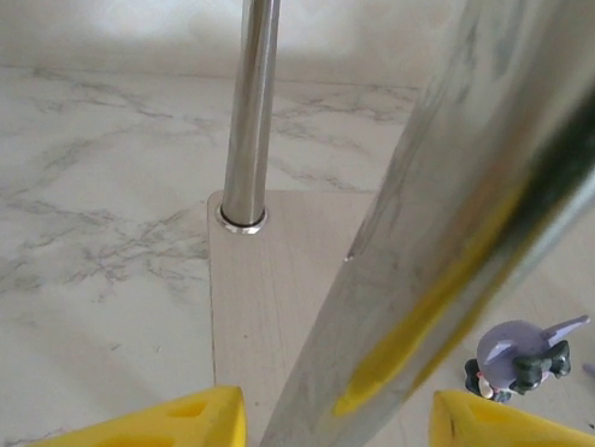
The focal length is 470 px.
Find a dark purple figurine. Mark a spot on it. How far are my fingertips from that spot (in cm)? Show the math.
Where the fingertips would meet: at (340, 413), depth: about 9.5 cm
Dark purple figurine: at (518, 353), depth: about 21.5 cm
Forward = object depth - fingertip depth = 21.5 - 9.5 = 12.0 cm
Right of the fingertips: about 8.3 cm
Down from the fingertips: about 1.0 cm
Total distance = sqrt(forward^2 + right^2 + down^2) = sqrt(12.0^2 + 8.3^2 + 1.0^2) = 14.6 cm
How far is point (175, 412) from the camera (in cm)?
7.8
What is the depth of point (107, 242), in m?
0.331
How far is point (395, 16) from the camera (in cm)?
44.9
